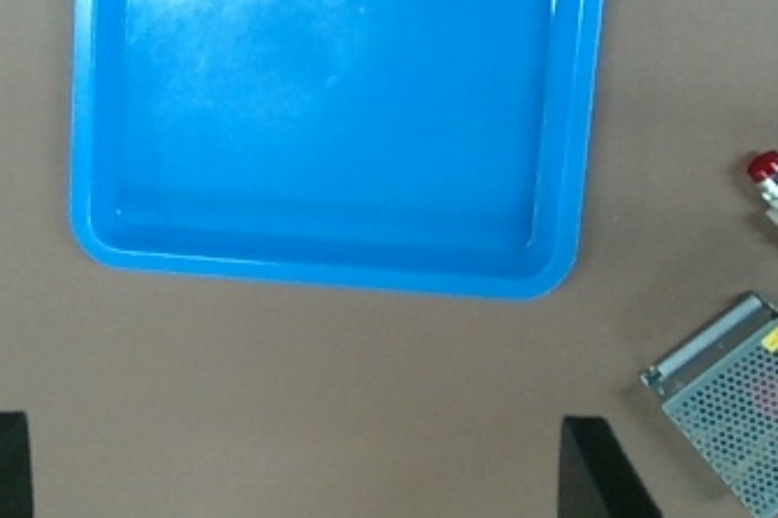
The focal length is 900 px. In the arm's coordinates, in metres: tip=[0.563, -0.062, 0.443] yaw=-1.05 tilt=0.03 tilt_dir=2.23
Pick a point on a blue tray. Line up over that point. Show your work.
Blue tray: at (335, 68)
Spot straight below the gripper: (354, 157)
Gap right in the image ≈ -0.011 m
Gap up in the image ≈ 0.061 m
Image right, in the arm's axes = (cos(yaw), sin(yaw)) = (cos(-1.05), sin(-1.05)) = (0.498, -0.867)
Image up, in the arm's axes = (-sin(yaw), cos(yaw)) = (0.867, 0.498)
Move = gap right × image right + gap up × image up = -0.011 × (0.498, -0.867) + 0.061 × (0.867, 0.498) = (0.047, 0.040) m
Goal = tip + move = (0.563, -0.062) + (0.047, 0.040) = (0.610, -0.022) m
Length of the move = √(0.047² + 0.040²) = 0.062 m
Lined up before the move (within 0.02 m)? 0.062 ≥ 0.02, so no
